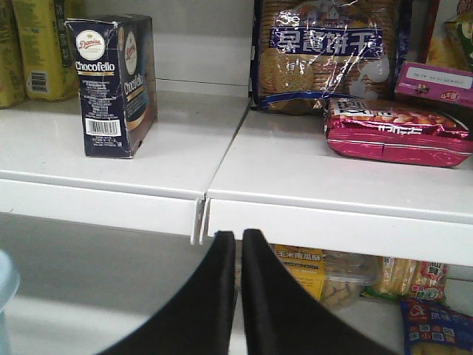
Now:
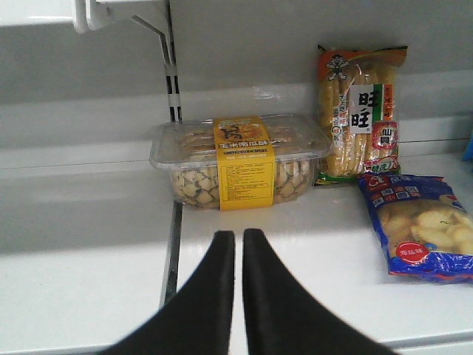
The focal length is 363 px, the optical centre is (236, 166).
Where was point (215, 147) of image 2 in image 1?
hidden
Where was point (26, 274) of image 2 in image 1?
[110, 332]
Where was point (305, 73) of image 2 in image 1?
hidden
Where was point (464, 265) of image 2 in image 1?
out of view
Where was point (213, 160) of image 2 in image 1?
hidden
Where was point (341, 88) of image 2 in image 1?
hidden
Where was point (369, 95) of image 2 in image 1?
hidden
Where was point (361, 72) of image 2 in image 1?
hidden
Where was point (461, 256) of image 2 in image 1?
out of view
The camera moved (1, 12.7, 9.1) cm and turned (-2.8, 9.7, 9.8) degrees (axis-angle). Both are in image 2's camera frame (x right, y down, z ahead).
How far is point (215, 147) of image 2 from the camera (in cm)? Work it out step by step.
Match in image 1: hidden, so can't triangulate
Depth ≈ 47.8 cm
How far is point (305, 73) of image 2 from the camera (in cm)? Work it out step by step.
Match in image 1: hidden, so can't triangulate
Depth ≈ 57.1 cm
